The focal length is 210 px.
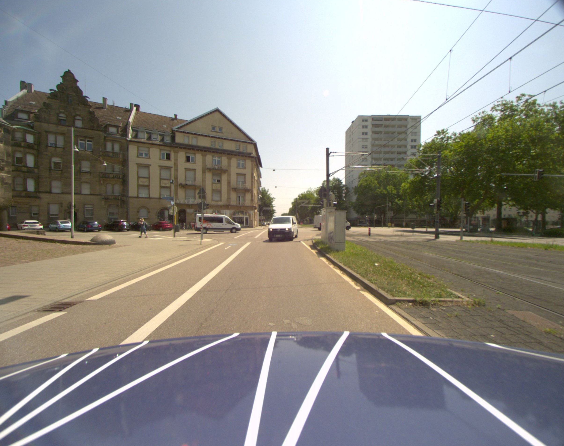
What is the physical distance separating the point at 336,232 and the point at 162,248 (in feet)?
33.9

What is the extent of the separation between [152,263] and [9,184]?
455 inches

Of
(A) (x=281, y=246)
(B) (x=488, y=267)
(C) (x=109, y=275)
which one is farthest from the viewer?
(A) (x=281, y=246)

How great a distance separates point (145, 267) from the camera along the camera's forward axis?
7.89m

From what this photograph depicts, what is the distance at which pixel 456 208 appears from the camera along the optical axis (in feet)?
232

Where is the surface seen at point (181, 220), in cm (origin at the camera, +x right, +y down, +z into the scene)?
(-2044, -45, 4242)

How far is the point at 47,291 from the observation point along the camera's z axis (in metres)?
5.11

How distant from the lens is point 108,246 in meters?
12.5

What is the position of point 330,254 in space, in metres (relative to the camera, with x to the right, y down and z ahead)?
(2.01, 1.34, 9.07)

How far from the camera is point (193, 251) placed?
12.0 metres

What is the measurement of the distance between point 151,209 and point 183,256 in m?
33.3

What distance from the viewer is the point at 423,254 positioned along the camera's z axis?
33.1 feet

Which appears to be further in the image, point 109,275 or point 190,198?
point 190,198

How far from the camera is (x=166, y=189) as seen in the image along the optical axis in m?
39.0

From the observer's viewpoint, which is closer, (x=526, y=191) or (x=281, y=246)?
(x=281, y=246)

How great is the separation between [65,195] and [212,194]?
73.6ft

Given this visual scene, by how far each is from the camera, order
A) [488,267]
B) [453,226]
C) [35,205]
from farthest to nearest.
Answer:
[453,226] > [35,205] > [488,267]

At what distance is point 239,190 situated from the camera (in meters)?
45.0

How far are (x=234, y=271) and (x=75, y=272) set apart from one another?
5266mm

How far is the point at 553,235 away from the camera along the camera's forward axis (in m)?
24.0

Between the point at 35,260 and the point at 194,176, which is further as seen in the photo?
the point at 194,176

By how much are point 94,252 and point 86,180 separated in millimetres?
32981

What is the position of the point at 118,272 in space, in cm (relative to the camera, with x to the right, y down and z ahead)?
(-561, 168, 710)
